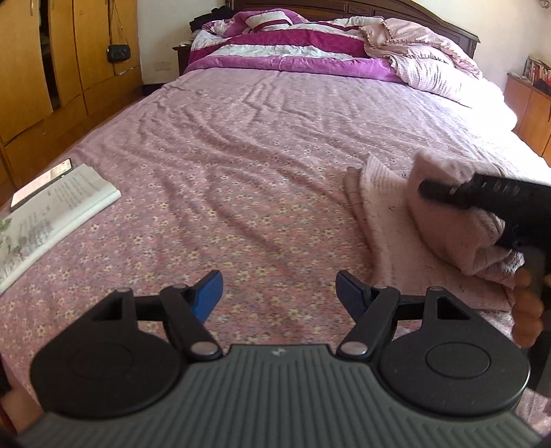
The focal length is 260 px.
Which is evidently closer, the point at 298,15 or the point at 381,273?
the point at 381,273

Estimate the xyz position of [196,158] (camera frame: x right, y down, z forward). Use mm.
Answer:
(-132, -86, 388)

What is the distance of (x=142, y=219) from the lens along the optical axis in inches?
10.61

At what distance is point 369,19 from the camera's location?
1293 mm

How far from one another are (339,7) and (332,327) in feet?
6.971

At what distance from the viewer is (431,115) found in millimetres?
715

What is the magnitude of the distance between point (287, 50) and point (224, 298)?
4.671 feet

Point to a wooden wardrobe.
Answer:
[34,69]

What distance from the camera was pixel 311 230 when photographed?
0.277 m

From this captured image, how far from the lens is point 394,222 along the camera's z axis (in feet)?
0.892

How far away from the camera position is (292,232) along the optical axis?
0.270m

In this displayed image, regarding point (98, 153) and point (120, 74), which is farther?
point (120, 74)

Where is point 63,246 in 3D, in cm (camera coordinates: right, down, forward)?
(-25.9, 4.0, 22.3)

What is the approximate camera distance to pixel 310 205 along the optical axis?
31.1cm

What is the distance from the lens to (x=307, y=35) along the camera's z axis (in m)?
1.299

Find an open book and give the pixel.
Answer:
(52,214)

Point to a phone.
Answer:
(40, 182)

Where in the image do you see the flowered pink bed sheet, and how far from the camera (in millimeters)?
(241, 172), 352 millimeters

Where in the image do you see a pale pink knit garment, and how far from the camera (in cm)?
(382, 221), 26.9 cm

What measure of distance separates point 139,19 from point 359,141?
2525 millimetres

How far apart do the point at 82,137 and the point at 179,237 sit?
1988 mm

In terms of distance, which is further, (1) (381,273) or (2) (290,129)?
(2) (290,129)

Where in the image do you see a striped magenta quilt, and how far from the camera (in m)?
[292, 48], 1.259 m
